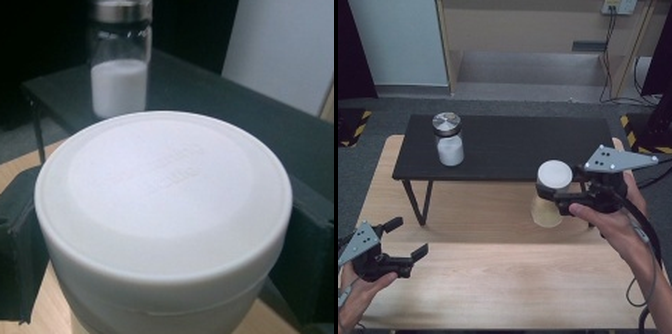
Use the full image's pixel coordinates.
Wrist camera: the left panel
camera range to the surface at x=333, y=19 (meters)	1.497
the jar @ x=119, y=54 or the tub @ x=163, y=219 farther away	jar
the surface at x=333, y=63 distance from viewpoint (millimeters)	1574
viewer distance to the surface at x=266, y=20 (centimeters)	169.3
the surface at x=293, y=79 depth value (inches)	68.1
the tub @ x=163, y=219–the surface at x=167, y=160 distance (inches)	0.8
